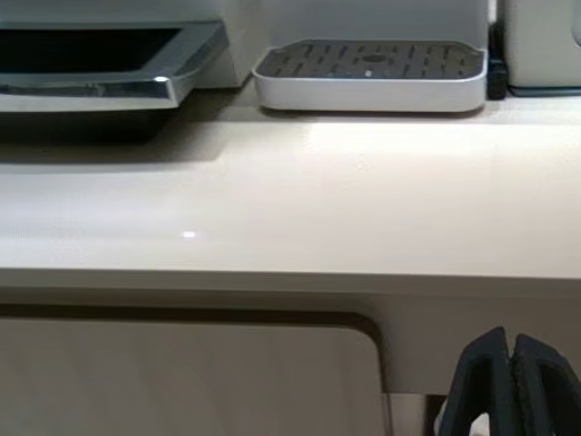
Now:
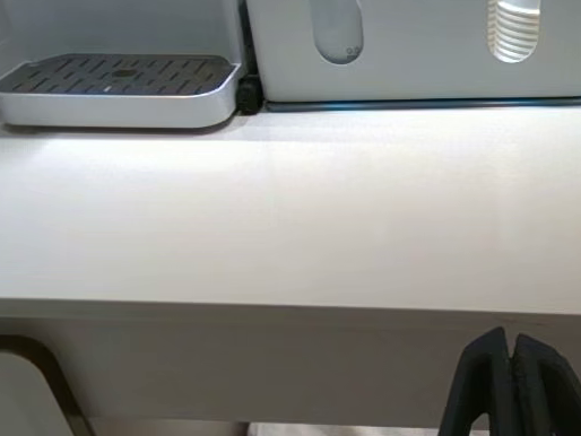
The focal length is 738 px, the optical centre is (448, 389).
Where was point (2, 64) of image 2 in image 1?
[252, 50]
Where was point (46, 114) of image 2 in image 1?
[312, 98]
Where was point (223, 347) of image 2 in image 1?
[567, 322]
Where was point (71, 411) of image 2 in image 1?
[383, 387]
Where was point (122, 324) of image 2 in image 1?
[473, 300]
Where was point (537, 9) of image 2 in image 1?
out of view
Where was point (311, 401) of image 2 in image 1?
out of view
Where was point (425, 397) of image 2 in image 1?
out of view
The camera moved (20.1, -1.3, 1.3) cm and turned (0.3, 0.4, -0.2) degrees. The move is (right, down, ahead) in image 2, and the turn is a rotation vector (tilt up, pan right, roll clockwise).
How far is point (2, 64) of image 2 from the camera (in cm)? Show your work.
In image 1: (252, 50)
Lens distortion: small
With the camera's turn undone = (252, 50) rotated by (-0.3, -0.4, 0.2) degrees = (248, 53)
Shift in x = 248 - 2 = 246 px
Pixels from centre = 248 - 448 = -200 px
Depth = (focal length * move right - pixels from centre * move ahead) / shift = (738 * 20.1 - (-200) * 1.3) / 246 = (14833.8 - (-260)) / 246 = 15093.8 / 246 = 61.4 cm
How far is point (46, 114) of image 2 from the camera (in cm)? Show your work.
In image 1: (312, 98)
Lens distortion: small
With the camera's turn undone = (312, 98) rotated by (-0.3, -0.4, 0.2) degrees = (308, 102)
Shift in x = 308 - 46 = 262 px
Pixels from centre = 308 - 448 = -140 px
Depth = (focal length * move right - pixels from centre * move ahead) / shift = (738 * 20.1 - (-140) * 1.3) / 262 = (14833.8 - (-182)) / 262 = 15015.8 / 262 = 57.3 cm
